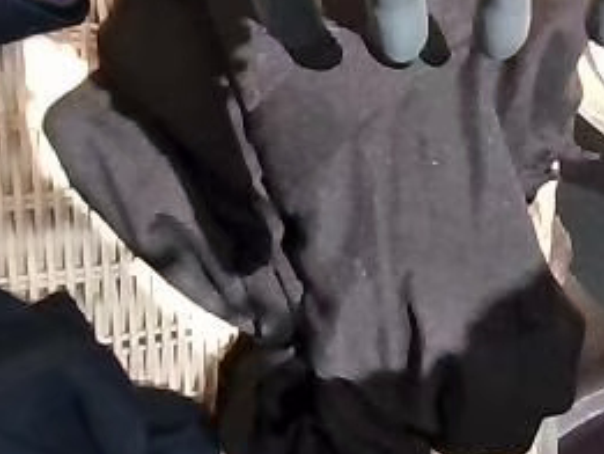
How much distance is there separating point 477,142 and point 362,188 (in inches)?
1.66

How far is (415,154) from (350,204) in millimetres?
28

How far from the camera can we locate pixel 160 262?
0.256 metres

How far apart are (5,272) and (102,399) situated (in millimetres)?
60

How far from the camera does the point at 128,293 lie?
0.292 meters

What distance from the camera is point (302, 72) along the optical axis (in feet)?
0.747

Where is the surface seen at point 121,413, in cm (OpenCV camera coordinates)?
(-5.8, 6.2, 25.0)

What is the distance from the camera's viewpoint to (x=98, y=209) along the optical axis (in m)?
0.252

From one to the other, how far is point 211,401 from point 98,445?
2.77 inches

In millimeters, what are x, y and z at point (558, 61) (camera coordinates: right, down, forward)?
(94, -61, 255)

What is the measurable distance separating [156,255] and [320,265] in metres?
0.056

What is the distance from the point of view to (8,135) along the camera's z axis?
263 millimetres

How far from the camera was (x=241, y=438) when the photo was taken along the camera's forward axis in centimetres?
29.9

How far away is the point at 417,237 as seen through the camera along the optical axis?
243 millimetres

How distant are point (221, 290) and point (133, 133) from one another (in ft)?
0.197

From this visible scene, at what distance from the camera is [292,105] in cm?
22.9

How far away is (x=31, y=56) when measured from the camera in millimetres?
260

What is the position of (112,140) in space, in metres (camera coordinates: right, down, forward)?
(-0.059, -0.028, 0.244)
